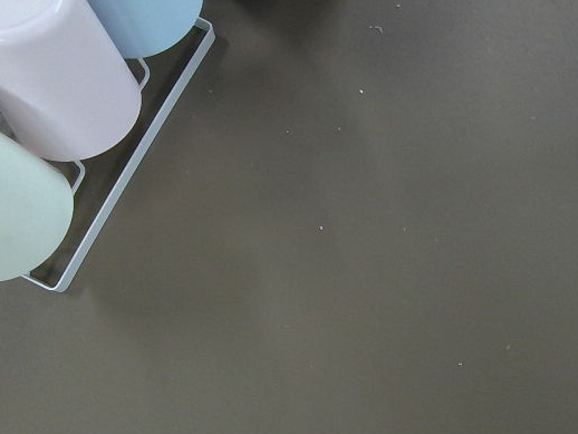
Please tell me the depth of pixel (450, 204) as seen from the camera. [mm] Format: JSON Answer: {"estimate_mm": 379}
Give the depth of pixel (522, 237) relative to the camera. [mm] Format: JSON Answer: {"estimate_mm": 373}
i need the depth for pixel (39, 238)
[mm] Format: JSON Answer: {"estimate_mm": 273}
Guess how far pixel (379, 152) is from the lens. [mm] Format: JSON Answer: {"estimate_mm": 389}
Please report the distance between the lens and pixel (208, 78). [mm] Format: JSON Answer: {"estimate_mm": 404}
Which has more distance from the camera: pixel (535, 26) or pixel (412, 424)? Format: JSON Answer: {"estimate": "pixel (535, 26)"}
